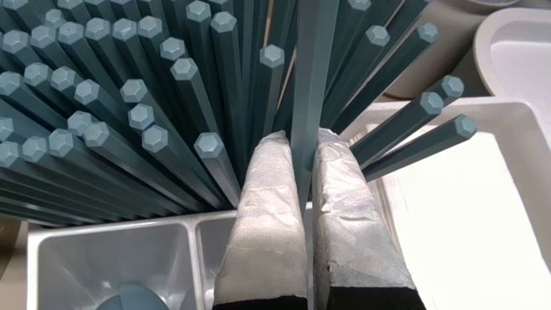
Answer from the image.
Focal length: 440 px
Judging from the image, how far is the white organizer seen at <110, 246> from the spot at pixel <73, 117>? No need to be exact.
Estimated: 0.10 m.
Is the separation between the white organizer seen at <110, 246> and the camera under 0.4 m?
yep
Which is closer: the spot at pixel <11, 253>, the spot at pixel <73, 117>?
It's the spot at pixel <73, 117>.
